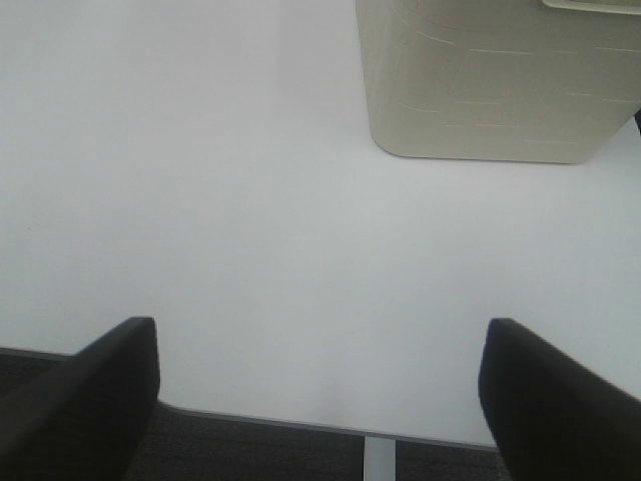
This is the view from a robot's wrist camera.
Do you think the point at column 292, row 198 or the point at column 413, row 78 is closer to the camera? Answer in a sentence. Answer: The nearer to the camera, of the point at column 292, row 198 and the point at column 413, row 78, is the point at column 413, row 78.
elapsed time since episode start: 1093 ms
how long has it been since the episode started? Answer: It has been 1093 ms since the episode started.
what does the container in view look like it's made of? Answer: Looks like plastic
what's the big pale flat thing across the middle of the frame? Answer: A white tabletop
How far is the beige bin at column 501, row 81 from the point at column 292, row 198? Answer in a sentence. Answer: The direct distance between the beige bin at column 501, row 81 and the point at column 292, row 198 works out to 18 centimeters.
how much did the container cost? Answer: Can't tell from the photo
